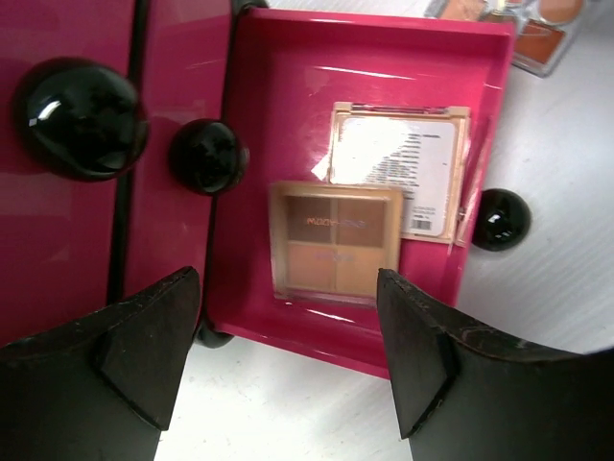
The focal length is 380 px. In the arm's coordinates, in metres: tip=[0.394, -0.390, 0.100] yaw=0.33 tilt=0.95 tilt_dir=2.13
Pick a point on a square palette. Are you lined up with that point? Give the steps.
Square palette: pixel (336, 234)
Where the gripper would land if lowered straight down: (323, 268)
Offset right in the image ≈ 0.008 m
Offset up in the image ≈ 0.017 m
Image right, in the arm's axes = (cos(yaw), sin(yaw)) = (cos(0.33), sin(0.33)) = (0.946, 0.324)
Image up, in the arm's axes = (-sin(yaw), cos(yaw)) = (-0.324, 0.946)
Move = offset right · image right + offset up · image up = 0.008 · (0.946, 0.324) + 0.017 · (-0.324, 0.946) = (0.002, 0.019) m
Goal = tip + move = (0.394, -0.390) + (0.002, 0.019) = (0.396, -0.371) m
Distance to move = √(0.002² + 0.019²) = 0.019 m
Lined up (within 0.02 m)? 0.019 < 0.02, so yes
